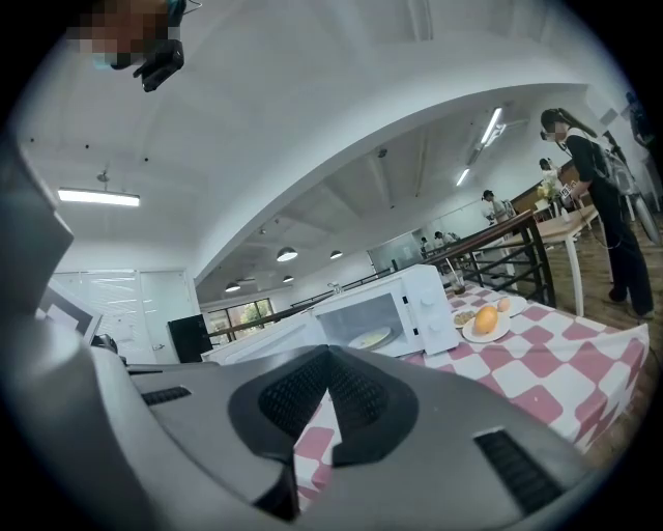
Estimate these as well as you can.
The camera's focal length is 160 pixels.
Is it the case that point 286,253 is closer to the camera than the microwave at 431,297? nope
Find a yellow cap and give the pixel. no yellow cap visible
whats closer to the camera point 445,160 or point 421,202 point 445,160
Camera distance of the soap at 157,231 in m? not in this picture
